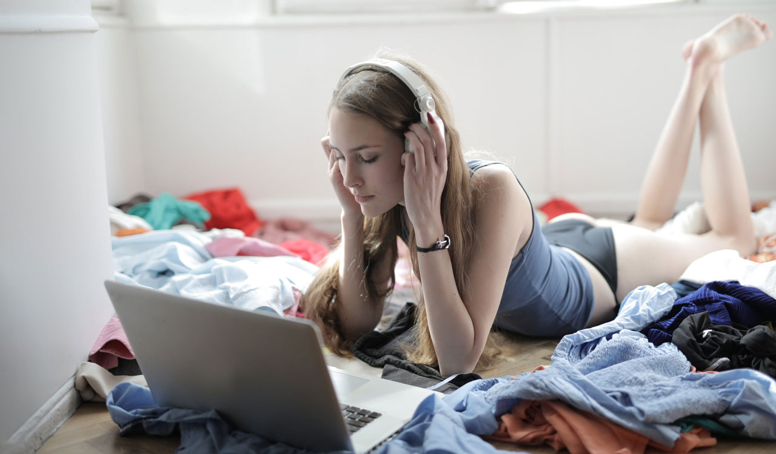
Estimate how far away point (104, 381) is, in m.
1.505
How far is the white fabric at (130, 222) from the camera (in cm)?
244.1
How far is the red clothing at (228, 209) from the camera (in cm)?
311.9
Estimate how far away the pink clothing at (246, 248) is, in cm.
225.6
